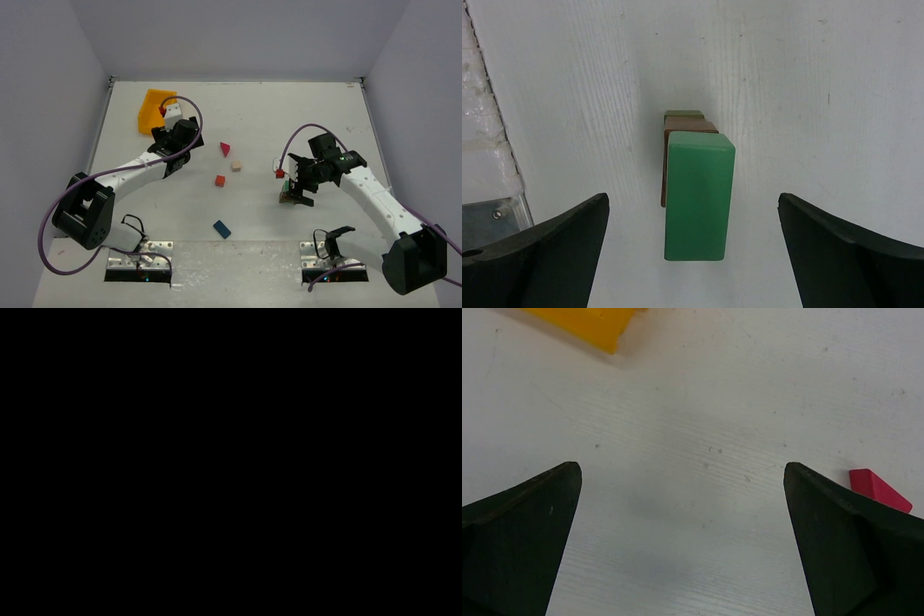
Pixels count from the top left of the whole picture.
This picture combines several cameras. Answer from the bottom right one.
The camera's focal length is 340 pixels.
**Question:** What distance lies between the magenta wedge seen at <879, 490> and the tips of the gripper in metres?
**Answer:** 0.170

